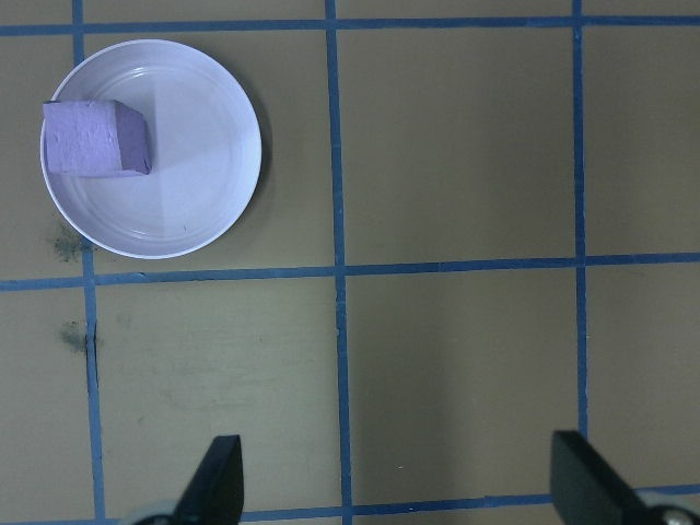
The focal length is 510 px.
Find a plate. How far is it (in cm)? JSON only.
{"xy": [161, 213], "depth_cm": 48.1}
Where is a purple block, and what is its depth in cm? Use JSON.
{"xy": [93, 137], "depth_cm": 41.8}
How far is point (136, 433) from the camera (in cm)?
48.7
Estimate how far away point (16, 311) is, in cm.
48.0
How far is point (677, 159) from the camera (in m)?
0.505
